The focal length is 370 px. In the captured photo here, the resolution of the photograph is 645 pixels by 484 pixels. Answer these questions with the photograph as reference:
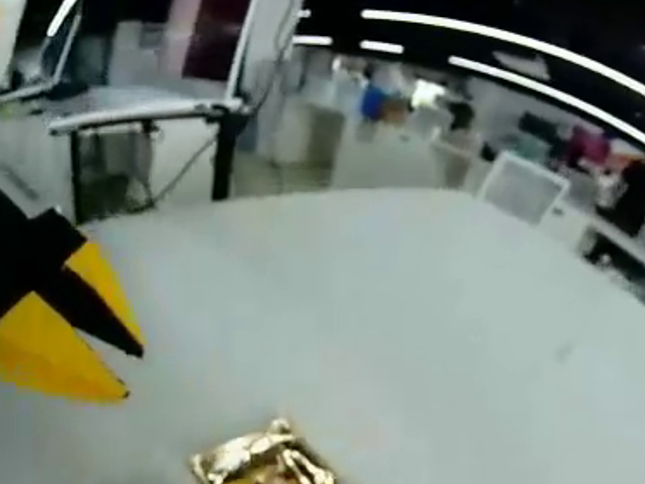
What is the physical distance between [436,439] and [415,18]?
457.4cm

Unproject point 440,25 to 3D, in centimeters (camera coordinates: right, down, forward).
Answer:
(138.4, -257.4, 358.2)

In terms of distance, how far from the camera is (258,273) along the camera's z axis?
1.122ft

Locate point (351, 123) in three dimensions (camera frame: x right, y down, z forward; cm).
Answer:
(25.1, -98.1, 291.7)

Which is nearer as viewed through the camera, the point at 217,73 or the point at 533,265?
the point at 217,73

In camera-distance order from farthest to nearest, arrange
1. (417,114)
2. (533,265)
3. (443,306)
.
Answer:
(417,114), (533,265), (443,306)

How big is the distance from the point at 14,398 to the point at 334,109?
3.368 metres

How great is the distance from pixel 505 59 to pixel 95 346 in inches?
172.29

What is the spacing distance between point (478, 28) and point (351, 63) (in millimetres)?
1563

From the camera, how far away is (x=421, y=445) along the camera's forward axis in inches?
7.79

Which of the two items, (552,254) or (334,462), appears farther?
(552,254)

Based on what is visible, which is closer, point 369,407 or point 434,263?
point 369,407

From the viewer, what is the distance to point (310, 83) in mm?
3397

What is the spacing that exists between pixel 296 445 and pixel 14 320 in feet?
0.522

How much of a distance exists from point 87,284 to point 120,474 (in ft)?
0.338

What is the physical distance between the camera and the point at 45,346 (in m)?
0.082

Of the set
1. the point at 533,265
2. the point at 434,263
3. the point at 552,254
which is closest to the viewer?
the point at 434,263

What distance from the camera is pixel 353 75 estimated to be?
12.563 ft

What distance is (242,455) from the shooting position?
16.7 centimetres

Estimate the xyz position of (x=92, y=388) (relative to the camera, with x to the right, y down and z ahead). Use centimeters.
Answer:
(-7.2, 4.3, 9.1)

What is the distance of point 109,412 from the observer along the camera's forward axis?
0.167 m

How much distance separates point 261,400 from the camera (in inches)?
8.12

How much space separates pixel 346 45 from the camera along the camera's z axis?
13.580ft
